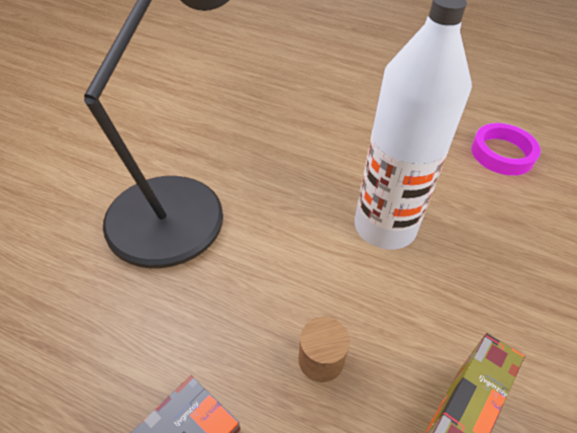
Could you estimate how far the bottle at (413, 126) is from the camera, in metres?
About 0.460 m.
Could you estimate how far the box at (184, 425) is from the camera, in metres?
About 0.440 m.
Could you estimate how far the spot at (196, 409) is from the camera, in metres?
About 0.450 m.
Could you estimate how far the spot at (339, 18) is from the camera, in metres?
About 1.027 m.
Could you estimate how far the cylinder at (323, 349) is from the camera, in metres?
About 0.467 m.
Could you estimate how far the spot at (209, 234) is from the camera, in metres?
About 0.599 m.
